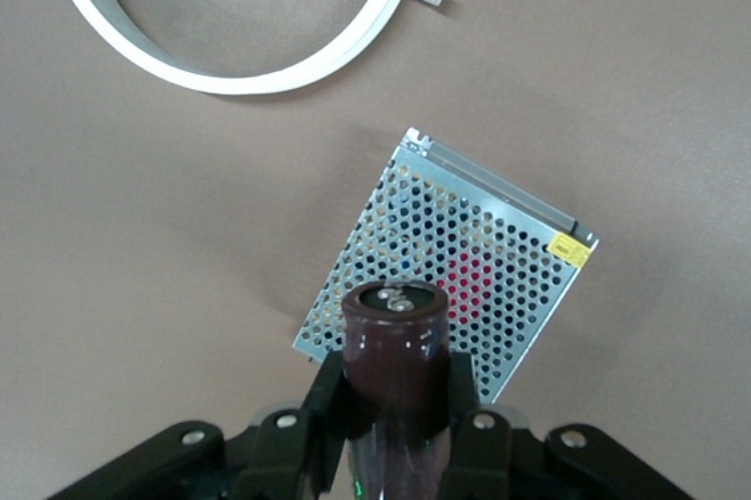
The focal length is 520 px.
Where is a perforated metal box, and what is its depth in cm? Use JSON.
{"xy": [453, 266], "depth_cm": 23.6}
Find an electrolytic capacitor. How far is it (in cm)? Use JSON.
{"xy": [394, 359], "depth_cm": 13.4}
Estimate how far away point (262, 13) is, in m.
0.249
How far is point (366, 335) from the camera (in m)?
0.134
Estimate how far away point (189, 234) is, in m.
0.272
